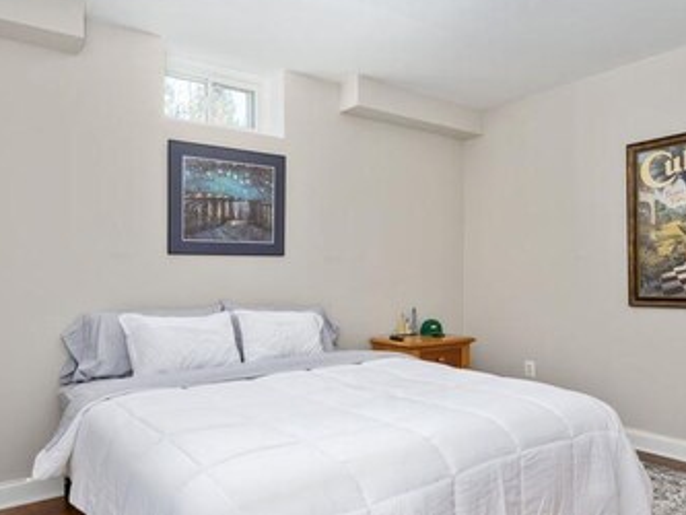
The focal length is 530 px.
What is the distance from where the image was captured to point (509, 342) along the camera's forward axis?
4459 millimetres

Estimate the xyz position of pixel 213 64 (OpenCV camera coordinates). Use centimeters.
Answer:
(-89, -129, 360)

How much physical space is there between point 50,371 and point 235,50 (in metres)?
2.24

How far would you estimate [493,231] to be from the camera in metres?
4.64

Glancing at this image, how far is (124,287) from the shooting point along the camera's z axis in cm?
306

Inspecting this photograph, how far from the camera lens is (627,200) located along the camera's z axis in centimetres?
374

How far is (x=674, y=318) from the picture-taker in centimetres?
353

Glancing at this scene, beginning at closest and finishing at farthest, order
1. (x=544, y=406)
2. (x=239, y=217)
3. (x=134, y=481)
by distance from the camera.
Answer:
(x=134, y=481) → (x=544, y=406) → (x=239, y=217)

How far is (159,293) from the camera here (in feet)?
10.5

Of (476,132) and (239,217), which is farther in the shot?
(476,132)

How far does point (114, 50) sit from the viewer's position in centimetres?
306

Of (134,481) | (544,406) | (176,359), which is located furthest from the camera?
(176,359)

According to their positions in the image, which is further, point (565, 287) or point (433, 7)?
point (565, 287)

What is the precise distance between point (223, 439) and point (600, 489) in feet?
5.00

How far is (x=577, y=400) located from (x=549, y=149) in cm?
256

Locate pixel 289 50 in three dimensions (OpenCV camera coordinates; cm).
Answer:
(-36, -132, 346)

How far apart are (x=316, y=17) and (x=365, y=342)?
2.33 metres

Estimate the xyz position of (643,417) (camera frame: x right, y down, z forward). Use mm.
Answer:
(2026, 1091, 3649)

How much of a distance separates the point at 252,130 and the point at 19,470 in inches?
97.2

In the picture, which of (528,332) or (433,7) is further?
(528,332)

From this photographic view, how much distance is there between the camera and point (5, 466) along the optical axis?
8.69 ft

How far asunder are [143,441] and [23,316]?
1470 millimetres

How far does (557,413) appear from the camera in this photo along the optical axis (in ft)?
6.87
